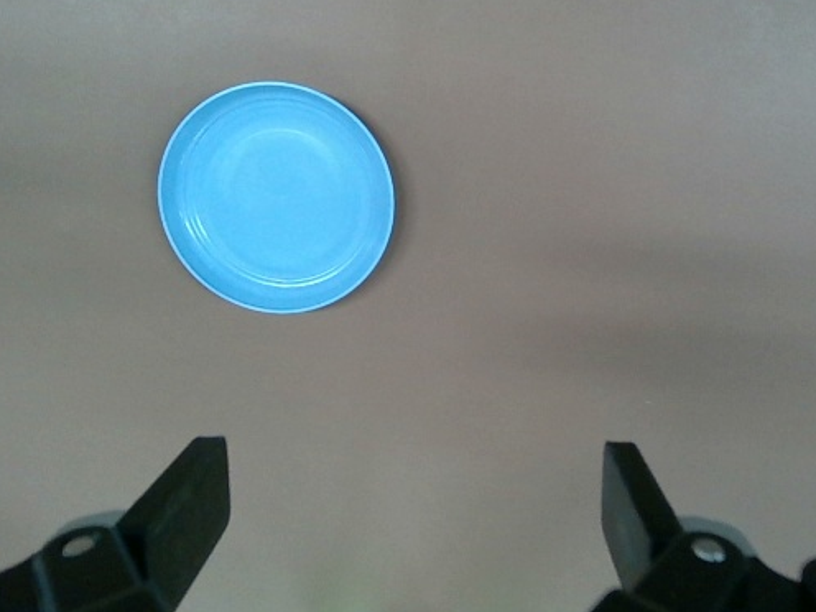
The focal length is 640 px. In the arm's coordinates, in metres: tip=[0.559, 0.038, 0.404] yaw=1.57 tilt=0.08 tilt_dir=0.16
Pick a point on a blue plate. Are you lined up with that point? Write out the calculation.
Blue plate: pixel (273, 176)
Spot straight below the gripper: (440, 200)
Offset right in the image ≈ -0.143 m
Offset up in the image ≈ 0.024 m
Image right, in the arm's axes = (cos(yaw), sin(yaw)) = (cos(1.57), sin(1.57)) = (0.001, 1.000)
Image up, in the arm's axes = (-sin(yaw), cos(yaw)) = (-1.000, 0.001)
Move = offset right × image right + offset up × image up = -0.143 × (0.001, 1.000) + 0.024 × (-1.000, 0.001) = (-0.024, -0.143) m
Target = tip + move = (0.559, 0.038) + (-0.024, -0.143) = (0.535, -0.105) m
Length of the move = √((-0.024)² + (-0.143)²) = 0.145 m
Lined up (within 0.02 m)? 0.145 ≥ 0.02, so no
